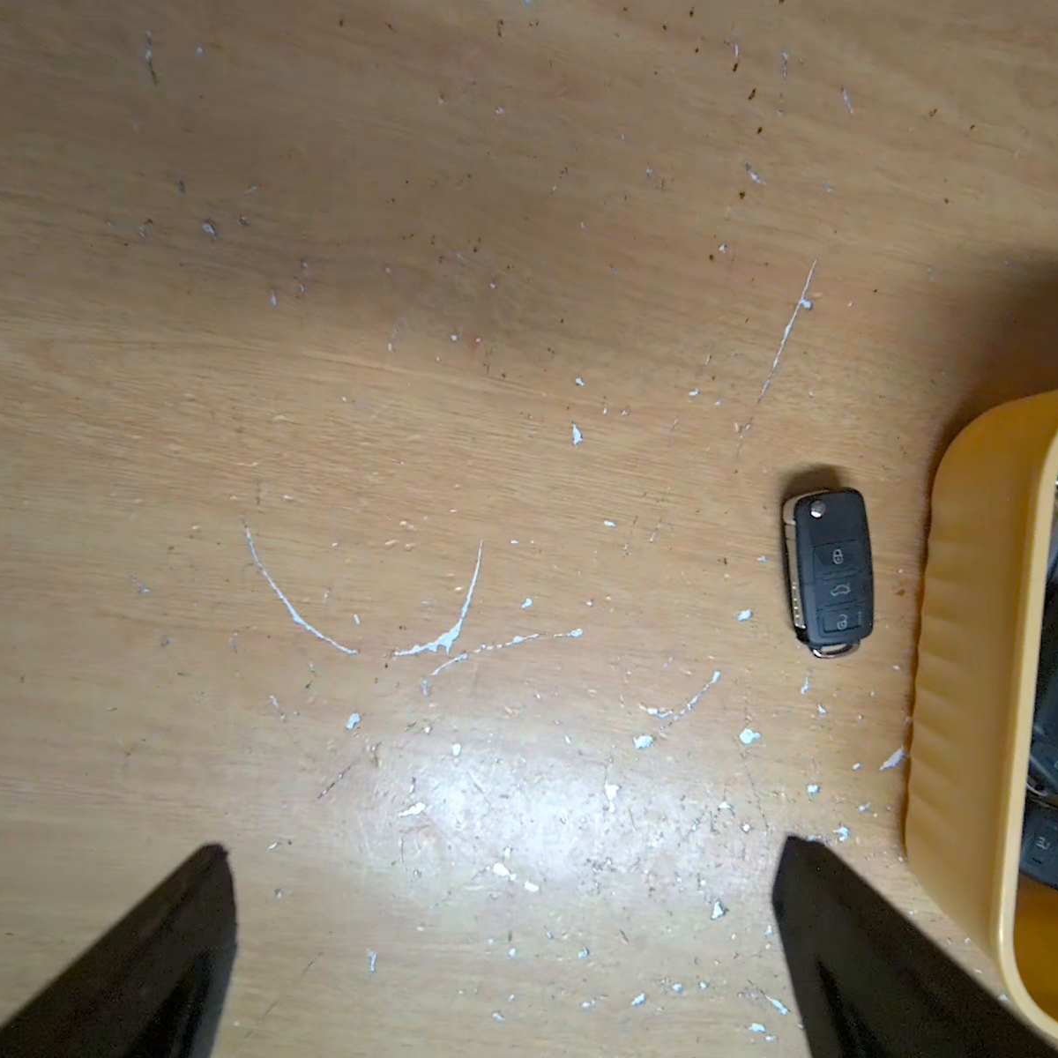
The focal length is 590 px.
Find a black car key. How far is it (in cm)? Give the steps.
Position in the image: (826, 534)
Edges: (822, 491), (838, 656)
Apparent size = √((838 - 822)² + (656 - 491)²) = 166 px
Actual size ≈ 6.9 cm
Distance from the camera = focal length · actual size / apparent size = 590 · 6.9 / 166 = 24.5 cm
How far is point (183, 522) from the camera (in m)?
0.240
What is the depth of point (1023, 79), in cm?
26.1
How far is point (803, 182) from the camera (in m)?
0.255
